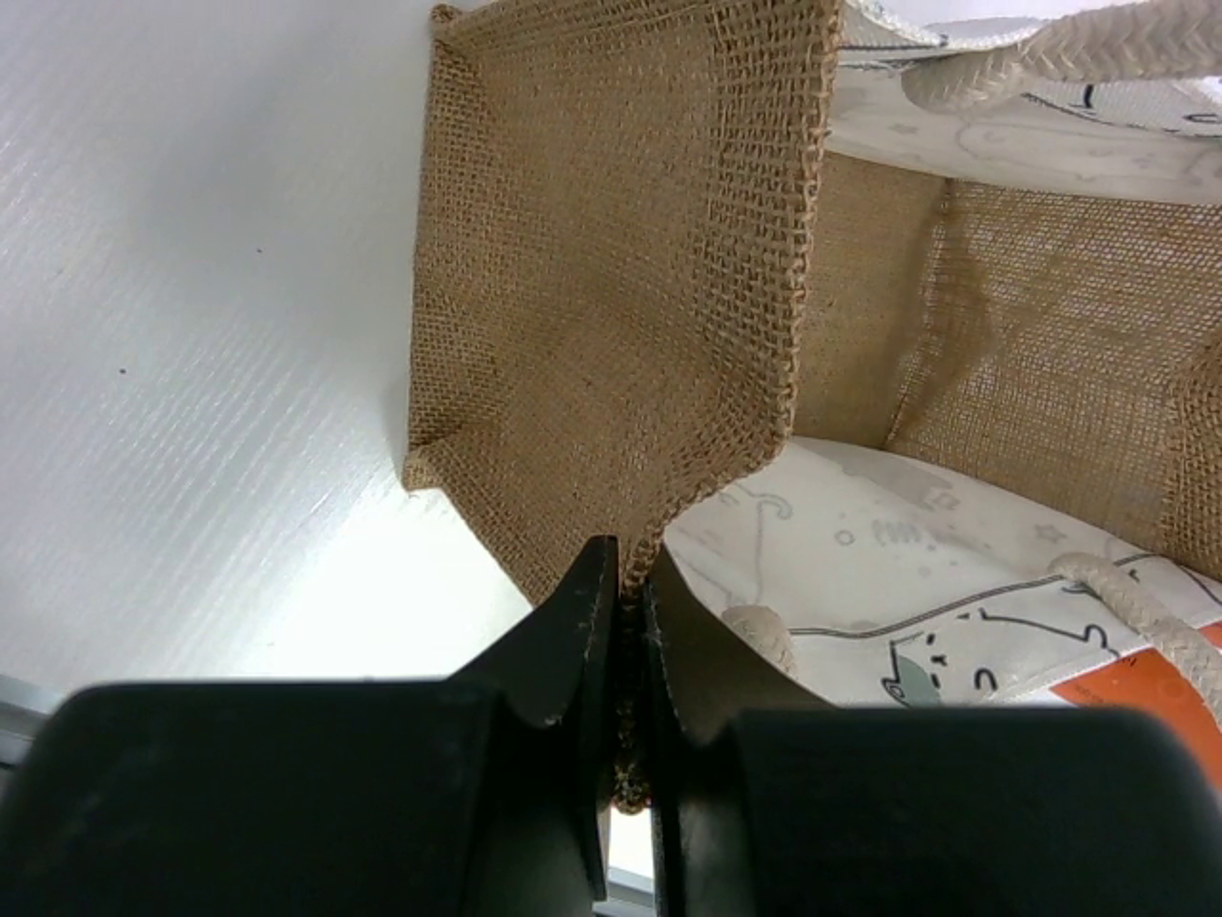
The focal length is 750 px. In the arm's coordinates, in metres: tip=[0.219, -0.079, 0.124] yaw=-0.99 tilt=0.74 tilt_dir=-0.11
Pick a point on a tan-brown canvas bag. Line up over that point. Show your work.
Tan-brown canvas bag: pixel (611, 251)
Going straight down, the gripper lands at: (454, 423)
Offset right in the image ≈ 0.005 m
Offset up in the image ≈ 0.057 m
Image right, in the arm's axes = (cos(yaw), sin(yaw)) = (cos(-0.99), sin(-0.99)) = (0.549, -0.836)
Image up, in the arm's axes = (-sin(yaw), cos(yaw)) = (0.836, 0.549)
Move = offset right × image right + offset up × image up = 0.005 × (0.549, -0.836) + 0.057 × (0.836, 0.549) = (0.050, 0.027) m
Target = tip + move = (0.219, -0.079) + (0.050, 0.027) = (0.269, -0.052) m
Length of the move = √(0.050² + 0.027²) = 0.057 m
Already lined up (within 0.02 m)? 0.057 ≥ 0.02, so no
